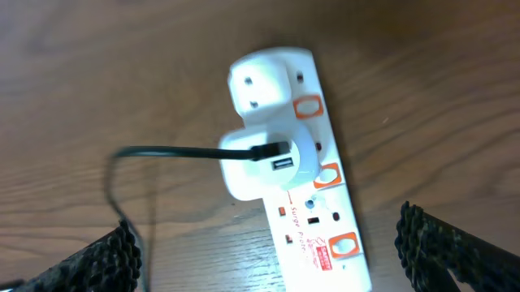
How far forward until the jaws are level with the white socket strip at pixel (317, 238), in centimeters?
8.4 cm
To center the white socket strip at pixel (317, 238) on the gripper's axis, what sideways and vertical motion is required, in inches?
Right by 1.8 in; down by 3.2 in
